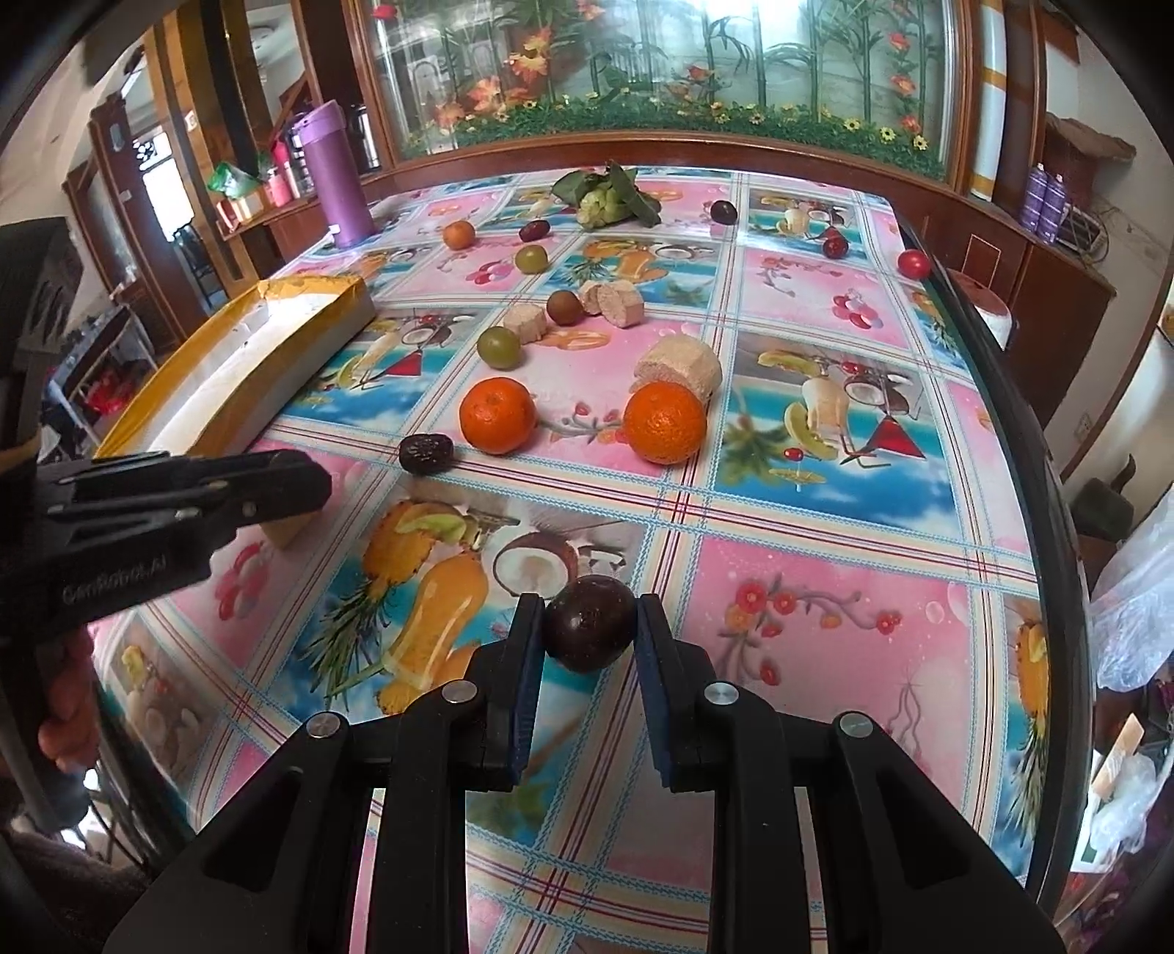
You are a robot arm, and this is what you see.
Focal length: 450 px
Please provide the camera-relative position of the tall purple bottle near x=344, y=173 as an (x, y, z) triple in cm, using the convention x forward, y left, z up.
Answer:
(42.5, 31.6, 41.9)
